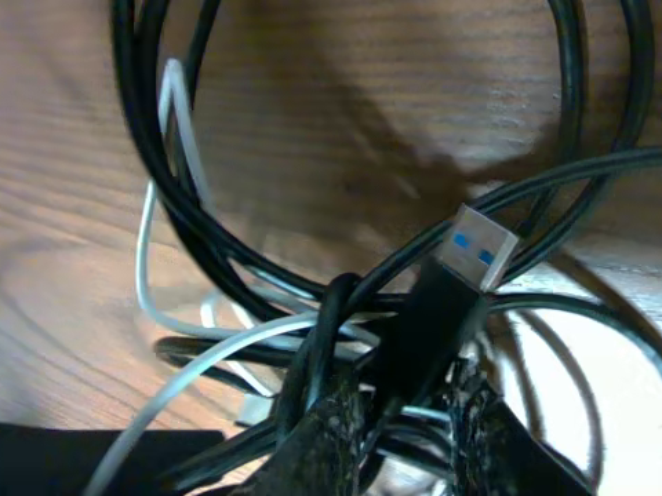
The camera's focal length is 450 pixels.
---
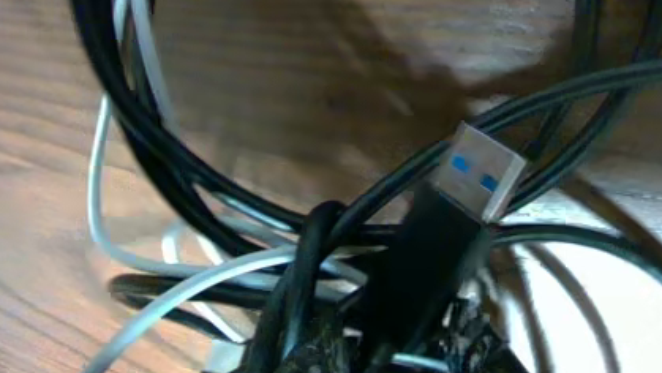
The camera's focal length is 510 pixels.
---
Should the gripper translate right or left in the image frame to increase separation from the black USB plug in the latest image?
left
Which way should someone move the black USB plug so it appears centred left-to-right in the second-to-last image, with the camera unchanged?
left
